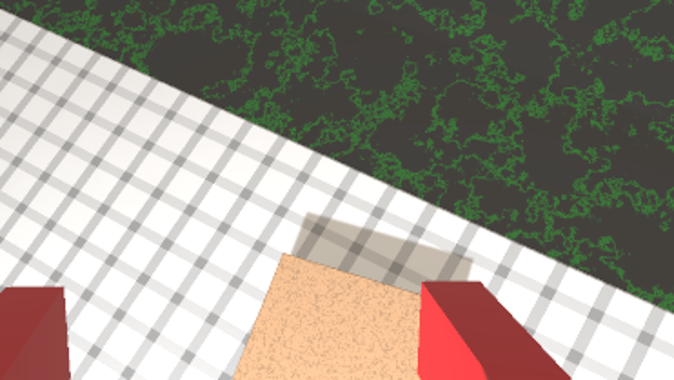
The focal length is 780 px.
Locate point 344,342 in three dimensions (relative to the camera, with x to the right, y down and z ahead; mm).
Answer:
(4, 85, 438)

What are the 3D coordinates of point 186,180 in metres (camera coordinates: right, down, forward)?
(-0.113, -0.007, 0.581)

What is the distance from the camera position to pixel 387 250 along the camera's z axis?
542 millimetres

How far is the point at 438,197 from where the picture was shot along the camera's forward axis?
5.160 ft

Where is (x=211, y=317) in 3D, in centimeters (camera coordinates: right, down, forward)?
(-8.6, 8.8, 53.1)

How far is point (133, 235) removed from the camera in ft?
1.854

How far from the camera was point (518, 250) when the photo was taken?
0.533m

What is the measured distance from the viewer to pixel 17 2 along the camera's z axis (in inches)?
75.70

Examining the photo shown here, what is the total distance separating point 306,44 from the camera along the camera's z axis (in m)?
1.769

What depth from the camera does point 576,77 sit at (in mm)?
1662

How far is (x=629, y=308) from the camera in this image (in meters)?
0.510

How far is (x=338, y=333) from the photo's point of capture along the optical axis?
44.1 centimetres
